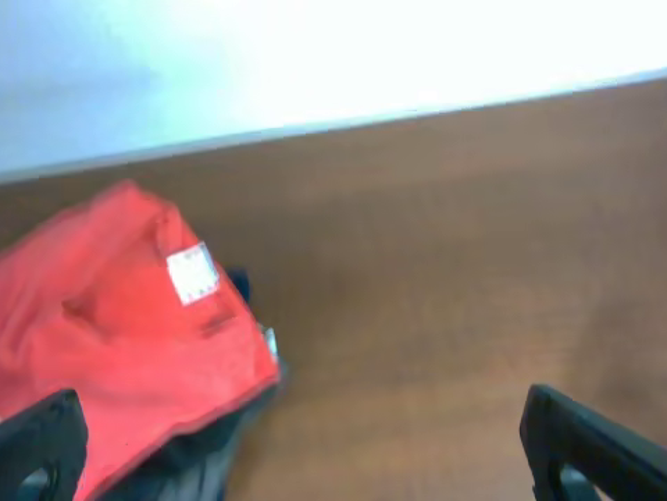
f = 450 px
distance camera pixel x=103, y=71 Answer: It's roughly 56.8cm from the lens.
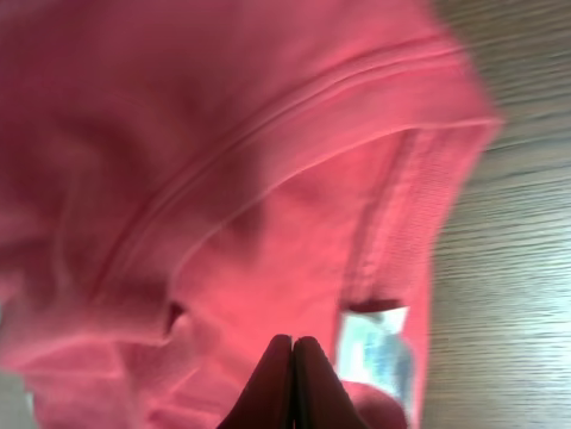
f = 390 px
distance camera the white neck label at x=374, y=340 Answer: It's roughly 17.5cm from the lens.
